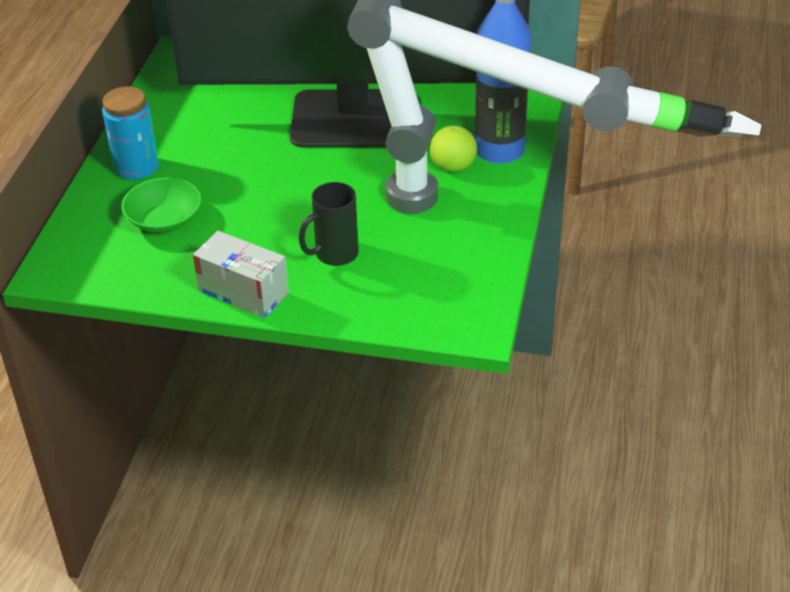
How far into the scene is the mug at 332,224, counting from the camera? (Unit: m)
Around 2.12 meters.
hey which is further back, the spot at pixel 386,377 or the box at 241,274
I think the spot at pixel 386,377.
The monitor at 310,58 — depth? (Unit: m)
I'd say 2.38 meters.
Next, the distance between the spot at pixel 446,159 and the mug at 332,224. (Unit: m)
0.29 meters
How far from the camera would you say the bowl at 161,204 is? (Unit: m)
Roughly 2.29 meters from the viewpoint.
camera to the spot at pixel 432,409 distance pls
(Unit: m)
About 2.94 meters.
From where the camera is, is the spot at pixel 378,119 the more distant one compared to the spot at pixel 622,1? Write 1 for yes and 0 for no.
0
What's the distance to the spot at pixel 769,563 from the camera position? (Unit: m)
Roughly 2.63 meters.
